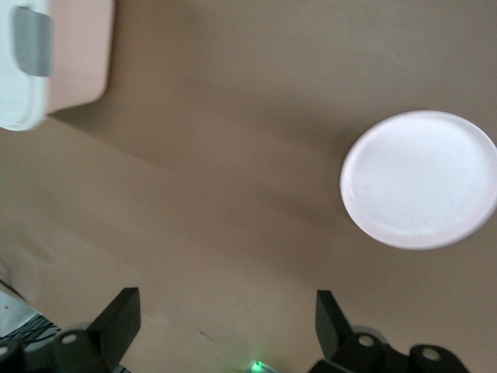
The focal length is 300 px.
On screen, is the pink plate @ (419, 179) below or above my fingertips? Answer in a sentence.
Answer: In the shot, the pink plate @ (419, 179) is above the fingertips.
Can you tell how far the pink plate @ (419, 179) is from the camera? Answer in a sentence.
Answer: Seen from the camera, the pink plate @ (419, 179) lies at a depth of 39.6 centimeters.
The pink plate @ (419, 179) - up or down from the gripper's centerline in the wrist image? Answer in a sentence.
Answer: To aim directly at the pink plate @ (419, 179), the end effector must shift, in its own camera frame, up.
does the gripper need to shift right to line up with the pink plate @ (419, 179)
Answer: Yes
